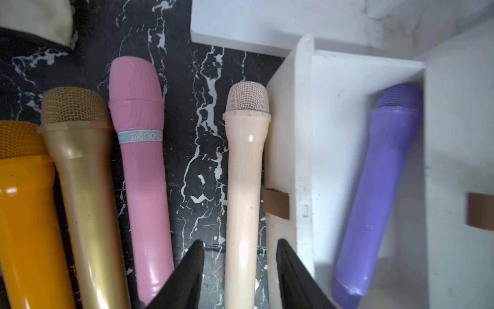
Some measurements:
Question for the scene: gripper goes 30 cm ahead in its facing direction — is the purple microphone at (397, 116) still beyond it?
Answer: no
Compute the distance between the fingertips and the pink microphone at (136, 99). I need it in cm.
Answer: 13.9 cm
If you want to line up with the purple microphone at (397, 116), is it a left or a right move?
Answer: right
I need to point straight at the beige microphone at (247, 117). How much left/right, how much up/down? I need it in cm.
Answer: 0.6 cm right; 4.2 cm up
What is the up/down distance the TCP must travel in the tool frame to align with the purple microphone at (397, 116)? I need it in cm.
Answer: 3.7 cm up
Is the beige microphone at (247, 117) beyond where the jaws end up after a 20 cm advance along their pointing direction?
Answer: no
